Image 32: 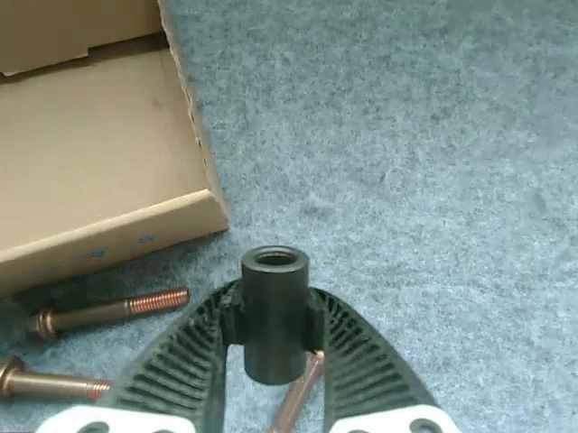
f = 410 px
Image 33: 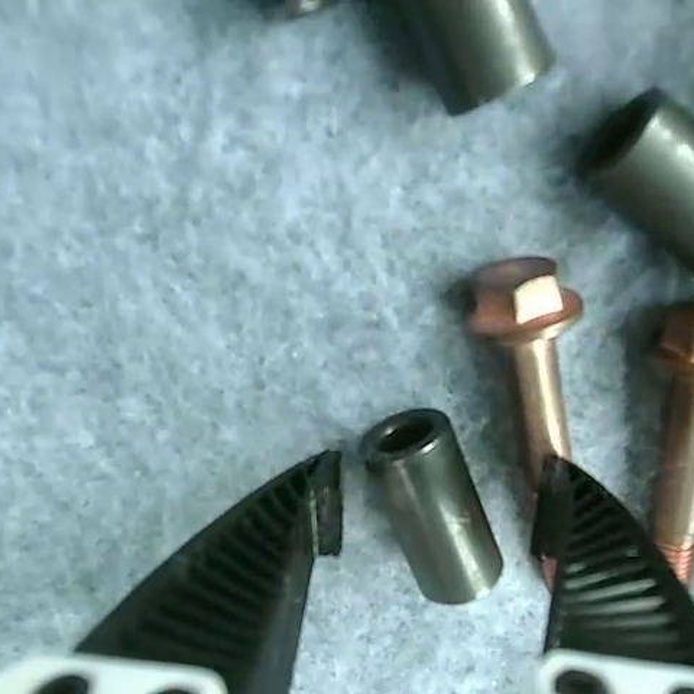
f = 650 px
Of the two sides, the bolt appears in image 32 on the left.
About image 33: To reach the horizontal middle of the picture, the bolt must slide left.
